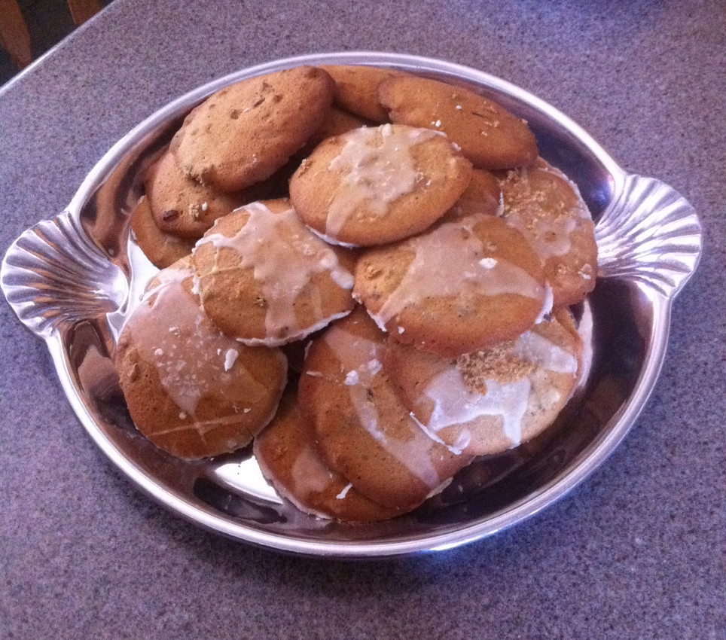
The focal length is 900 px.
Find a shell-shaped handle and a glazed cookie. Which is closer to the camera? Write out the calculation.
Shell-shaped handle: pixel (649, 236), depth: about 39.4 cm
Glazed cookie: pixel (369, 419), depth: about 35.4 cm
Compare the depths: 35.4 < 39.4
Closer to the camera: glazed cookie
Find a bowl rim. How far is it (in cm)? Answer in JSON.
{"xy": [420, 539], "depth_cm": 34.0}
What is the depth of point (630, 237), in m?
0.397
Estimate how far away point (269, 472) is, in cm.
36.4
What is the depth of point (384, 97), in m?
0.383
